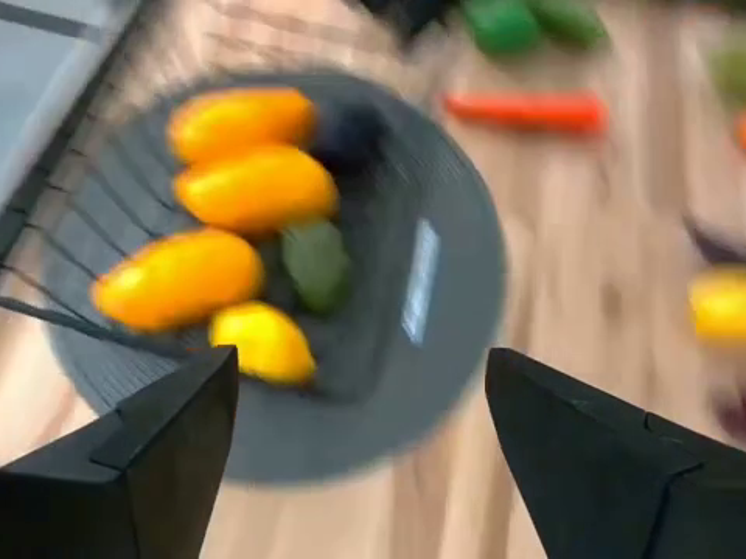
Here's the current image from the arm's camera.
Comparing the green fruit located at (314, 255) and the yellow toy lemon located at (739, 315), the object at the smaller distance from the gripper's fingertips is the green fruit.
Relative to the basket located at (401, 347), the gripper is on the left.
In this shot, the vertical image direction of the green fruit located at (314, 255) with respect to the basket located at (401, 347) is up.
